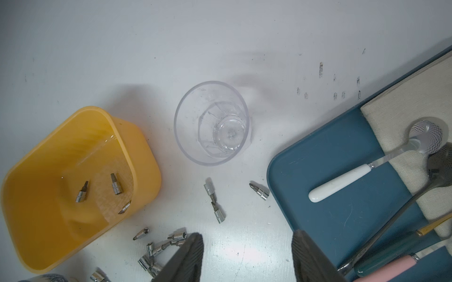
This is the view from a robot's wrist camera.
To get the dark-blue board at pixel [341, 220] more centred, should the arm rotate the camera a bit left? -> No.
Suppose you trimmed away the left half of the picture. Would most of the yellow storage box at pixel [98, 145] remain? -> No.
